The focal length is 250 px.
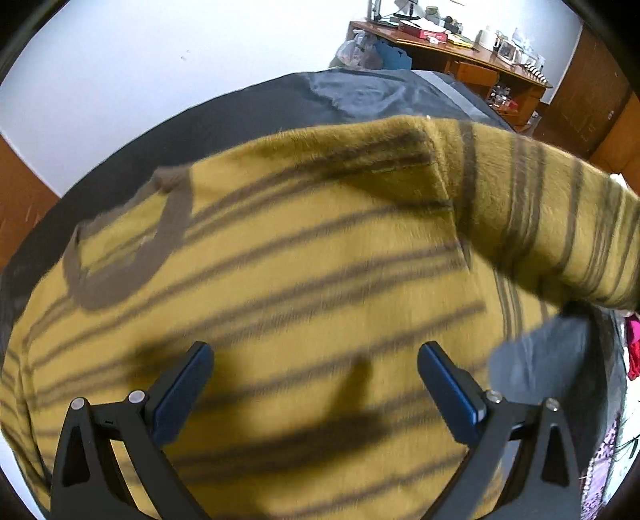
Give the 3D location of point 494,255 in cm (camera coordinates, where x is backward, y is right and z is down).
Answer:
(-16.1, 14.5, -1.3)

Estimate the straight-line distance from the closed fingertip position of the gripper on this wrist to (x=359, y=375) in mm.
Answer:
44

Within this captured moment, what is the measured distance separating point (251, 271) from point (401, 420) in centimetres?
14.5

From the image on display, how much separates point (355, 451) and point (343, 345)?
73 mm

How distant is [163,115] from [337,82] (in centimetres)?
127.7

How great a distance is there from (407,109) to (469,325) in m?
0.276

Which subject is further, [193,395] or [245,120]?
[245,120]

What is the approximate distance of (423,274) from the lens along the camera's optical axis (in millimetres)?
163

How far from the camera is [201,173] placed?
0.207 metres

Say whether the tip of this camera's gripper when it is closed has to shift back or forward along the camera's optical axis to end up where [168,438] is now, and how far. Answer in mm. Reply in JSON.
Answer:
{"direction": "back", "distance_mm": 72}

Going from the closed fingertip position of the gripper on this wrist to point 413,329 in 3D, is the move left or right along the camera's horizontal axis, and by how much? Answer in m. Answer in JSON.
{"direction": "right", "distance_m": 0.065}

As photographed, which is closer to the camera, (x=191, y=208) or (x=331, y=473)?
(x=331, y=473)

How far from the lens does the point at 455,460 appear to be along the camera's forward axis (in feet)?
0.364

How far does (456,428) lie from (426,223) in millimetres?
148

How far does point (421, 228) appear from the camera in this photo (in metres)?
0.174

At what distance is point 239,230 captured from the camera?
0.186 metres

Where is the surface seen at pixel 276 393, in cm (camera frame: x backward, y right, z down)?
(-14.2, -2.5, 7.8)

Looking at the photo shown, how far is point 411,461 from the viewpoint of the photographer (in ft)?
0.385

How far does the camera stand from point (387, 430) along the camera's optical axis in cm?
12.8

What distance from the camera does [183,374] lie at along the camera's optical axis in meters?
0.081

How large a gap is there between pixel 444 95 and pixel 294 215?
0.343m

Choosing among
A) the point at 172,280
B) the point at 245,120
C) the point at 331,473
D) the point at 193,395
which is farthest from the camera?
the point at 245,120

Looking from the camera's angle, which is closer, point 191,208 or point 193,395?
point 193,395

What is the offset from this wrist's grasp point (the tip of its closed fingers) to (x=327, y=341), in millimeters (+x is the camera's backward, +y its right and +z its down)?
(-22, 8, 11)

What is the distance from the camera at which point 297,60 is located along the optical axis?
1.022 m

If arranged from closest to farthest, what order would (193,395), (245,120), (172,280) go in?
(193,395)
(172,280)
(245,120)

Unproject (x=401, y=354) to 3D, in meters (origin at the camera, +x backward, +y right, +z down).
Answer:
(-0.145, 0.056, 0.054)
